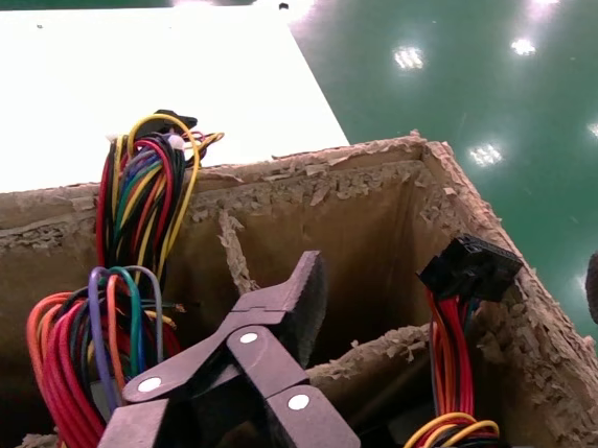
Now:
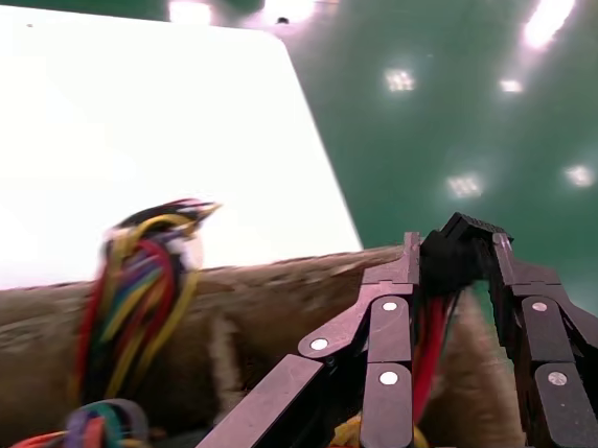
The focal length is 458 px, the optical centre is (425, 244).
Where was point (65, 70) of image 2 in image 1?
[79, 61]
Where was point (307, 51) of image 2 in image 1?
[313, 33]
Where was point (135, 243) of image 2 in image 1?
[134, 139]
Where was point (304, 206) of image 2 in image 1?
hidden
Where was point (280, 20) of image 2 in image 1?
[281, 6]
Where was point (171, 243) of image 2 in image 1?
[169, 140]
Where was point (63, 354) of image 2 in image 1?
[85, 252]
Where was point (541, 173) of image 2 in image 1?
[561, 127]
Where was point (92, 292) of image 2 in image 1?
[101, 186]
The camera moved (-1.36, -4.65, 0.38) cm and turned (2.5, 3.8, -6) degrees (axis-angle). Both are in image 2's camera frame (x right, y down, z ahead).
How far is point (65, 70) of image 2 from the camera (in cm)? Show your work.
Match in image 1: (79, 61)
Lens distortion: small
Corrected for the turn = (79, 61) rotated by (-2.5, -3.8, 6) degrees = (57, 37)
Shift in y = 37 − 70 = -33 px
Pixels from centre = 37 − 244 = -207 px
Depth = (focal length × move down − pixels from centre × move ahead) / shift = (458 × (-4.65) − (-207) × 0.38) / (-33) = (-2129.7 − (-78.66)) / (-33) = -2051.04 / (-33) = 62.2 cm
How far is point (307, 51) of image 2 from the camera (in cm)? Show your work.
Match in image 1: (313, 33)
Lens distortion: small
Corrected for the turn = (313, 33) rotated by (-2.5, -3.8, 6) degrees = (305, 41)
Shift in y = 41 − 51 = -10 px
Pixels from centre = 41 − 244 = -203 px
Depth = (focal length × move down − pixels from centre × move ahead) / shift = (458 × (-4.65) − (-203) × 0.38) / (-10) = (-2129.7 − (-77.14)) / (-10) = -2052.56 / (-10) = 205.3 cm
